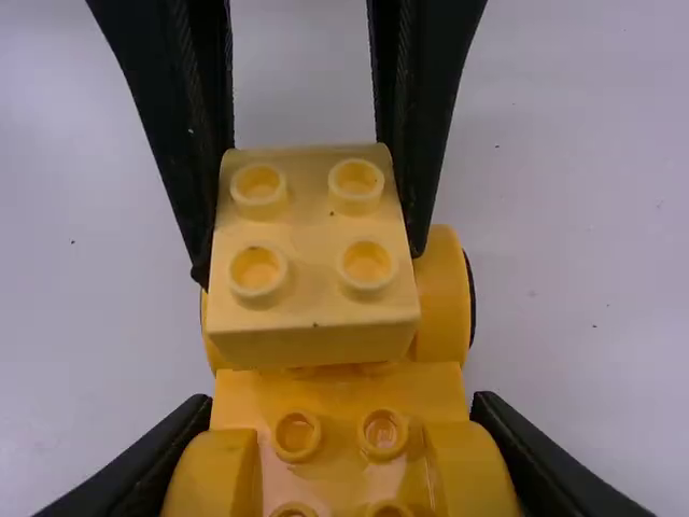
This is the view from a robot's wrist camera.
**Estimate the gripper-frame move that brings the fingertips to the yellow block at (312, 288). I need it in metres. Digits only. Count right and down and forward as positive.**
-0.006, -0.041, -0.013

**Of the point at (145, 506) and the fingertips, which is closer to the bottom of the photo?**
the point at (145, 506)

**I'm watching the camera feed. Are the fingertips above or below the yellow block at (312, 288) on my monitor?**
below

